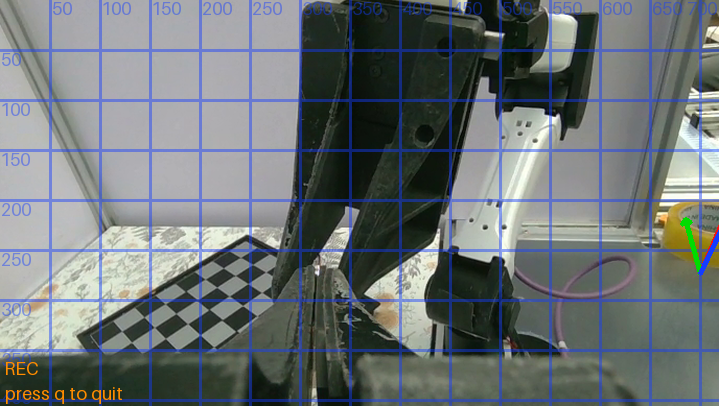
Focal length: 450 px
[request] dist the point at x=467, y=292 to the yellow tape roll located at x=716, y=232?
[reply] 44.1 centimetres
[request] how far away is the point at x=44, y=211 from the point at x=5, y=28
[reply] 33.1 centimetres
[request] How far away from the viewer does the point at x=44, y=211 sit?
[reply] 82.2 centimetres
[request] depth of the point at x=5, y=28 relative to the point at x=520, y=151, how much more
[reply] 26.0 centimetres
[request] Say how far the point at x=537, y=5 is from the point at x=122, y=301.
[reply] 71.3 centimetres
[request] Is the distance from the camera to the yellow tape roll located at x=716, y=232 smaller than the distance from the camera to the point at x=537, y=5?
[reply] no
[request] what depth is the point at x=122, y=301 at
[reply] 71.4 centimetres
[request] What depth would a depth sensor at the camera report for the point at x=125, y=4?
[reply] 72.5 centimetres
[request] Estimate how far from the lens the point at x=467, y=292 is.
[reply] 44.3 centimetres
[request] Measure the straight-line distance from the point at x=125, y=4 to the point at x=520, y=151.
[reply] 66.3 centimetres
